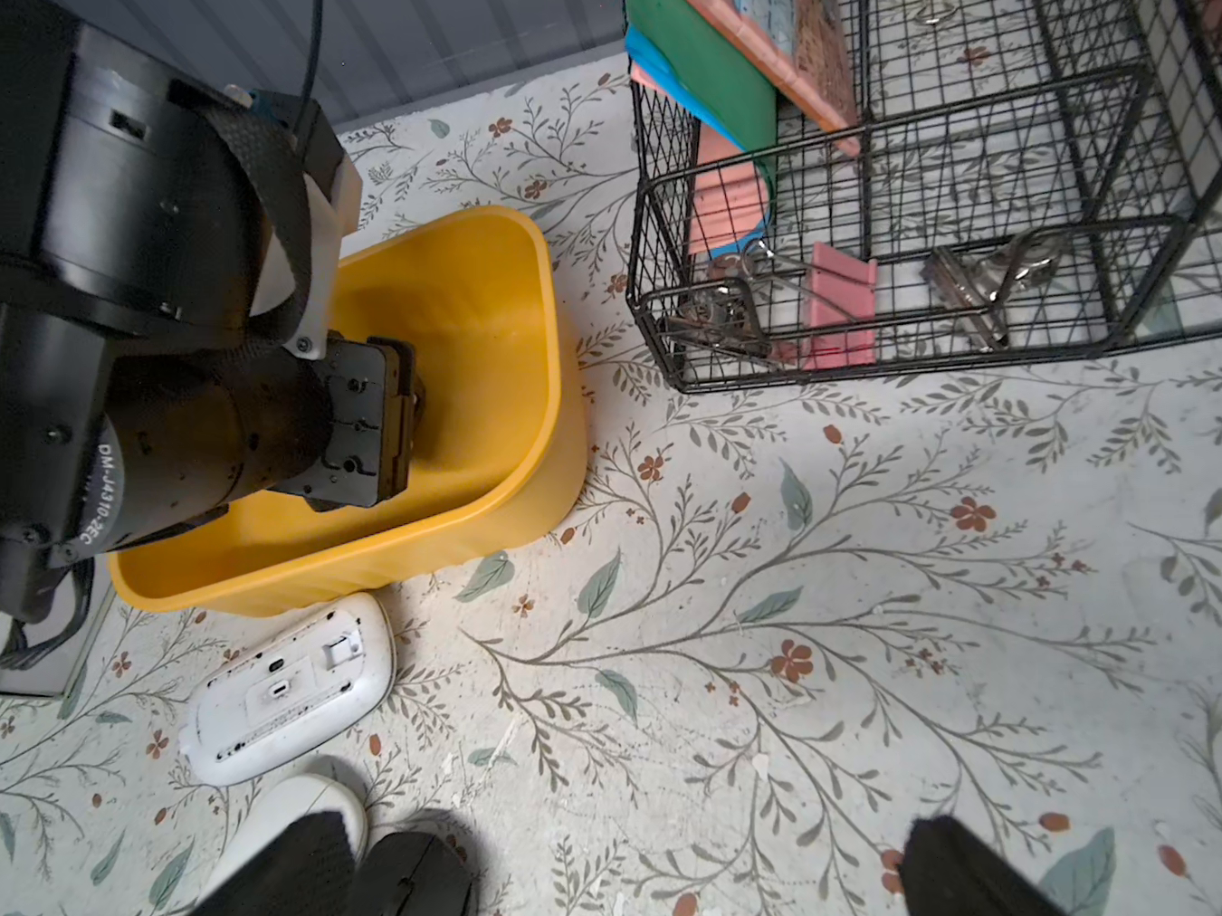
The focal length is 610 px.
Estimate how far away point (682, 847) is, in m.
0.235
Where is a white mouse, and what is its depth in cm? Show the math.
Position in the image: (292, 693)
Edges: (185, 755), (390, 635)
Size in pixels = √((390 - 185)² + (755 - 635)²) = 238 px
Physical size ≈ 11.0 cm
Depth = focal length × physical size / size in pixels = 610 × 11.0 / 238 = 28.2 cm
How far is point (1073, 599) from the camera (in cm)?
22.6
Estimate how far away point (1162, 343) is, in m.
0.245
